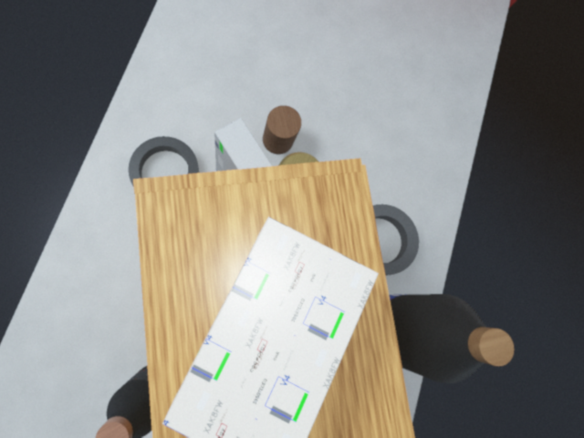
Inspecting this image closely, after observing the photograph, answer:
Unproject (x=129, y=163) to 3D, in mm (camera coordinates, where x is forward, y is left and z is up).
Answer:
(609, 254, 86)

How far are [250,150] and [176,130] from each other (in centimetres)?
22.5

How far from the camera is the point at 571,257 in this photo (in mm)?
1636

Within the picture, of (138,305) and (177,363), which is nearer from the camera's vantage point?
(177,363)

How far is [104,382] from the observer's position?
1.858ft

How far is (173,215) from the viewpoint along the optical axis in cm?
35.0

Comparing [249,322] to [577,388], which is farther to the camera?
[577,388]

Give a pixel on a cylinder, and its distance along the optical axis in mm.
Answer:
(281, 130), 610 mm

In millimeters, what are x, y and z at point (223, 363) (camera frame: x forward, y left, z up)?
(276, 48, -100)

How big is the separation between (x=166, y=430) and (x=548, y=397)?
163.2 cm

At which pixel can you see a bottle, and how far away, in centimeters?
[445, 338], 38.3 centimeters

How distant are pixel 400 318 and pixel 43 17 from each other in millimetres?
1709

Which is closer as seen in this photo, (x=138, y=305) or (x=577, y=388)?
(x=138, y=305)

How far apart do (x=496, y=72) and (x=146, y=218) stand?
180.8 centimetres

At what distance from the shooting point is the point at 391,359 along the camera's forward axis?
359 mm

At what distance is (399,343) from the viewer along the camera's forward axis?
42.9cm

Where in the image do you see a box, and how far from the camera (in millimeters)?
(274,341), 285 millimeters

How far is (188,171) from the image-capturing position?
62.3cm

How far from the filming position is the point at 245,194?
0.36 m

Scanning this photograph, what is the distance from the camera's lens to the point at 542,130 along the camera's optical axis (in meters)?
1.73
